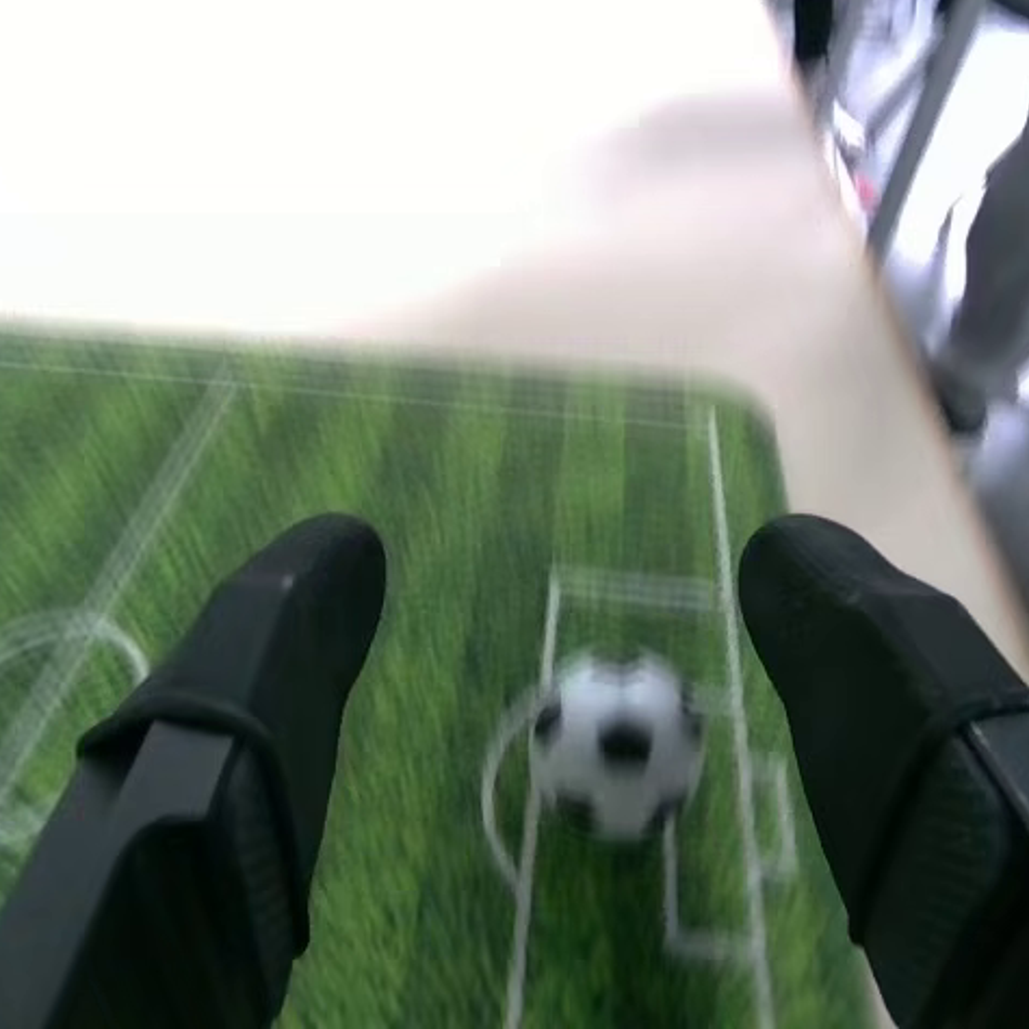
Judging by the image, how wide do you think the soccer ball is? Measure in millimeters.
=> ~24 mm
